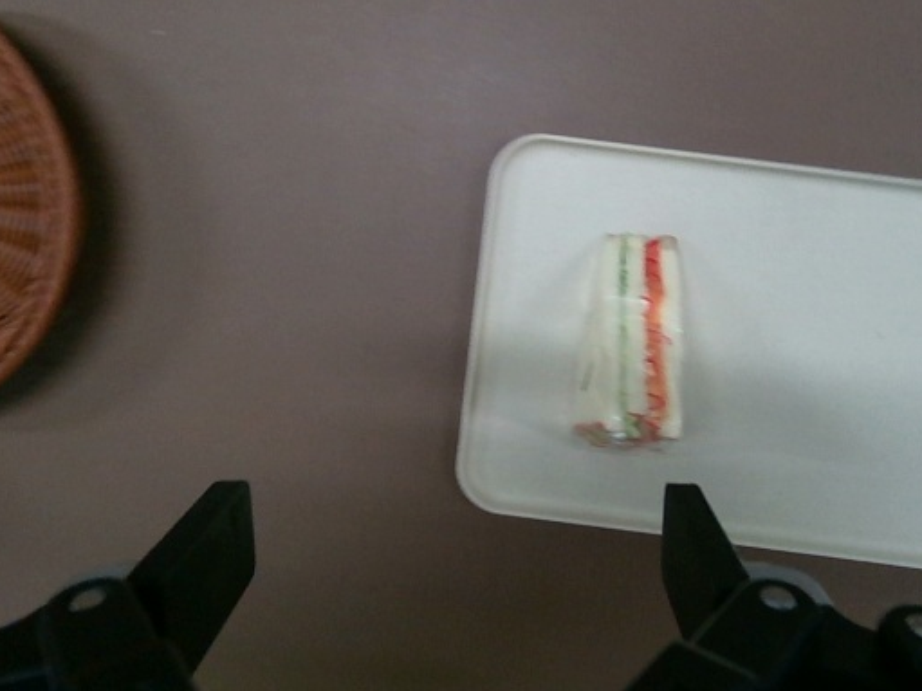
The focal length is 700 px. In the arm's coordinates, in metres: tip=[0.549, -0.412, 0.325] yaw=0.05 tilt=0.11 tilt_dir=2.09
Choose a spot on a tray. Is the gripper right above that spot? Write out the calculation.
Tray: at (872, 349)
Spot straight below the gripper: (518, 309)
Offset right in the image ≈ 0.241 m
Offset up in the image ≈ -0.029 m
Image right, in the arm's axes = (cos(yaw), sin(yaw)) = (cos(0.05), sin(0.05)) = (0.999, 0.050)
Image up, in the arm's axes = (-sin(yaw), cos(yaw)) = (-0.050, 0.999)
Move = offset right × image right + offset up × image up = 0.241 × (0.999, 0.050) + (-0.029) × (-0.050, 0.999) = (0.242, -0.017) m
New position = tip + move = (0.549, -0.412) + (0.242, -0.017) = (0.791, -0.429) m
Length of the move = √(0.242² + (-0.017)²) = 0.243 m
Lined up (within 0.02 m)? 0.243 ≥ 0.02, so no
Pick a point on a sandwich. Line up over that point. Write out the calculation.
Sandwich: at (632, 338)
Spot straight below the gripper: (518, 309)
Offset right in the image ≈ 0.074 m
Offset up in the image ≈ -0.015 m
Image right, in the arm's axes = (cos(yaw), sin(yaw)) = (cos(0.05), sin(0.05)) = (0.999, 0.050)
Image up, in the arm's axes = (-sin(yaw), cos(yaw)) = (-0.050, 0.999)
Move = offset right × image right + offset up × image up = 0.074 × (0.999, 0.050) + (-0.015) × (-0.050, 0.999) = (0.075, -0.011) m
New position = tip + move = (0.549, -0.412) + (0.075, -0.011) = (0.624, -0.423) m
Length of the move = √(0.075² + (-0.011)²) = 0.076 m
Lined up already (within 0.02 m)? 0.076 ≥ 0.02, so no
